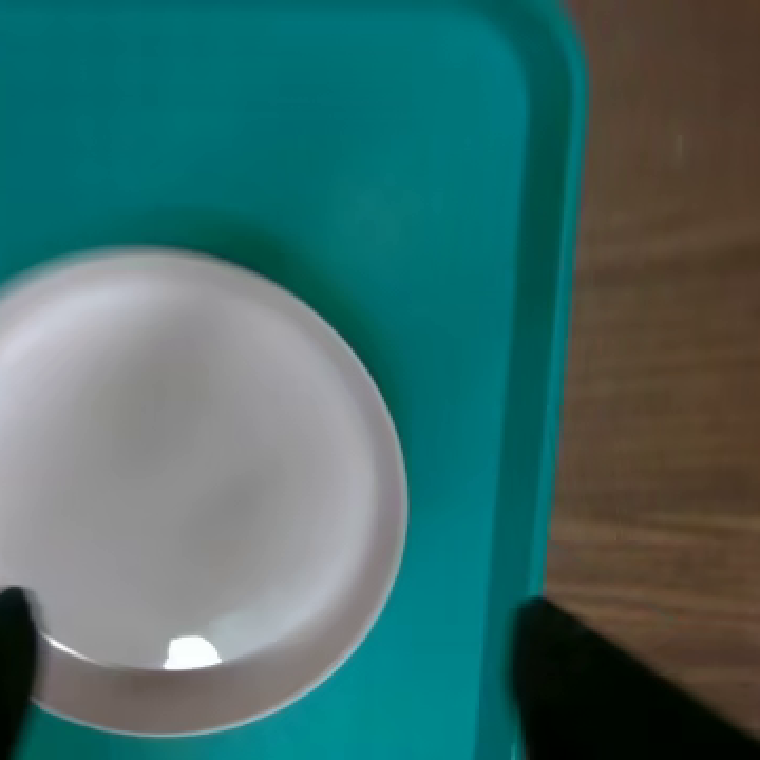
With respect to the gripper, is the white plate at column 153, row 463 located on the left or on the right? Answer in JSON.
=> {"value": "left"}
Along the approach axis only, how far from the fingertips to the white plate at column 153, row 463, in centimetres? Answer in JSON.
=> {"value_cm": 15.7}
